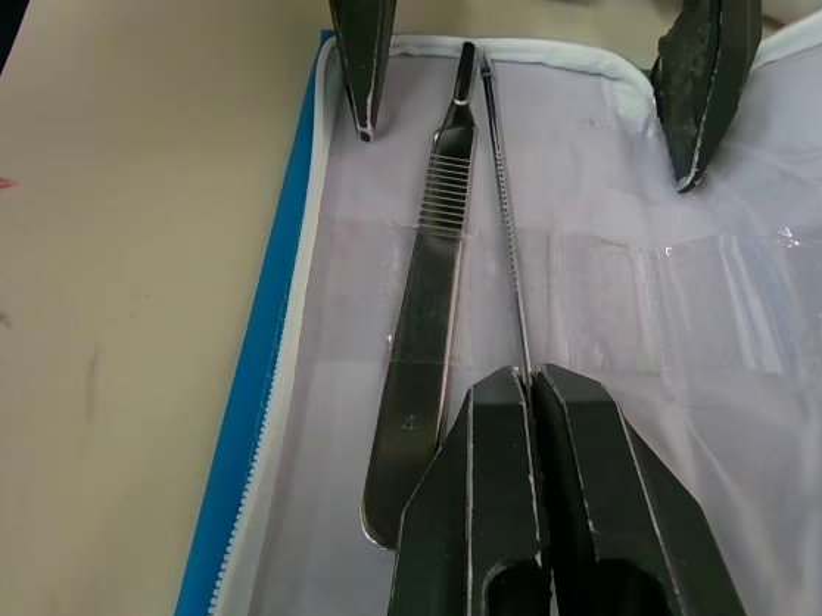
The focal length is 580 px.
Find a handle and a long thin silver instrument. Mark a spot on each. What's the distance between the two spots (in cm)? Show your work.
Handle: pixel (466, 65), depth ≈ 15.4 cm
Long thin silver instrument: pixel (414, 386), depth ≈ 11.2 cm
Difference in the image plane ≈ 8.3 cm
Depth difference = 15.4 - 11.2 = 4.2 cm
Straight-line distance = √(difference in the image plane² + depth difference²) = √(8.3² + 4.2²) = 9.3 cm
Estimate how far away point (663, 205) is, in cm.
14.3
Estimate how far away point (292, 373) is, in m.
0.111
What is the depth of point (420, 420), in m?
0.108
